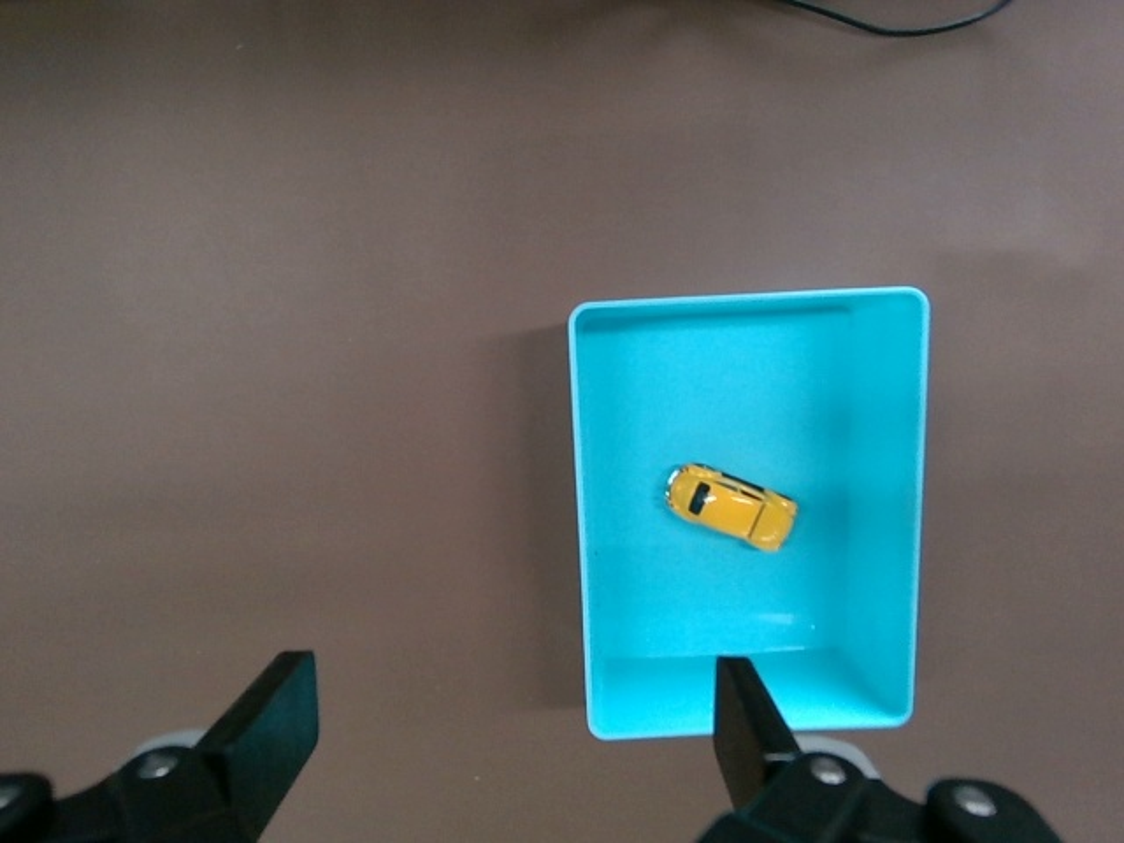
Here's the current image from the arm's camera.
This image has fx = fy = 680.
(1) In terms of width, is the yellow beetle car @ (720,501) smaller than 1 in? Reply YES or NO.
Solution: NO
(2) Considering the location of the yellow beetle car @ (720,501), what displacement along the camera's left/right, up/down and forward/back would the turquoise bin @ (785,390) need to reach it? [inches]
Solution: 2.4 in left, 3.5 in down, 1.1 in back
